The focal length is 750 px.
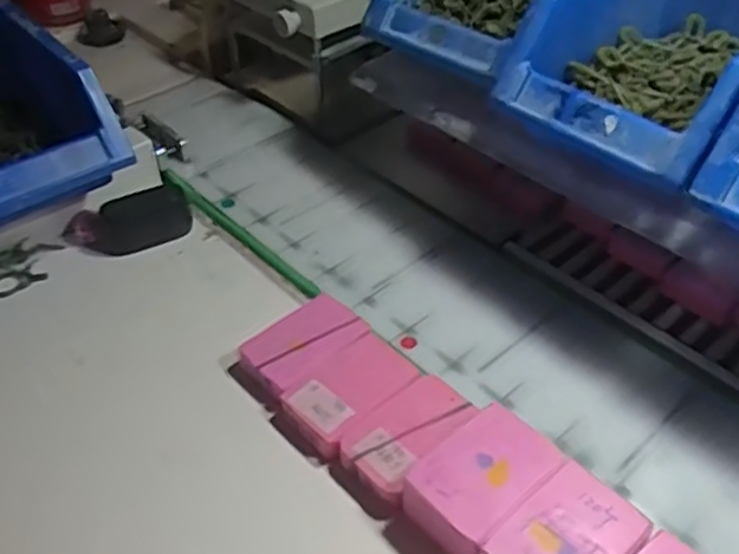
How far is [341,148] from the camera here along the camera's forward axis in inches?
24.54

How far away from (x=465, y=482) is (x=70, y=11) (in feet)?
2.356

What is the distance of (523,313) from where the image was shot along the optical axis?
1.565ft

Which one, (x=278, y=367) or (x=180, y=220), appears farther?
(x=180, y=220)

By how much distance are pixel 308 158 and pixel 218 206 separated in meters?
0.086

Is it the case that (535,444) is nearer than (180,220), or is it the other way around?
(535,444)

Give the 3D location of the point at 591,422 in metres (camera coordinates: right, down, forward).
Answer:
(0.124, 0.081, 0.413)

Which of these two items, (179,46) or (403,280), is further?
(179,46)

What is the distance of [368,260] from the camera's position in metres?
0.516

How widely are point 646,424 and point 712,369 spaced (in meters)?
0.072

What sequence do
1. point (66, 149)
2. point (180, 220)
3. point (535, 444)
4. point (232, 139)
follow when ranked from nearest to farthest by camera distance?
point (535, 444)
point (66, 149)
point (180, 220)
point (232, 139)

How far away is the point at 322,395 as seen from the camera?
16.55 inches

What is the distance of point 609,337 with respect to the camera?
462 millimetres

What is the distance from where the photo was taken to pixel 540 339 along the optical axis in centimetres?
45.9

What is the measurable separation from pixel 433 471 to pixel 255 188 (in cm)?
29.1

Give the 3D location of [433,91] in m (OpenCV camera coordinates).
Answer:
(0.043, -0.125, 0.501)

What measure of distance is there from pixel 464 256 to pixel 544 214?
7.5cm

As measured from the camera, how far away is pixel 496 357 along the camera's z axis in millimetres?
449

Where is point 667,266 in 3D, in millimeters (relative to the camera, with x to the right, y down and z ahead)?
(200, -7, 495)

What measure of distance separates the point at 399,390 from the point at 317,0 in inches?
13.19

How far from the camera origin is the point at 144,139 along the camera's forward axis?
0.565m

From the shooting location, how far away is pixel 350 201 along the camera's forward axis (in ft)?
1.850

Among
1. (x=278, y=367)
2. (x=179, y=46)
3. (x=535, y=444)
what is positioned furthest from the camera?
(x=179, y=46)
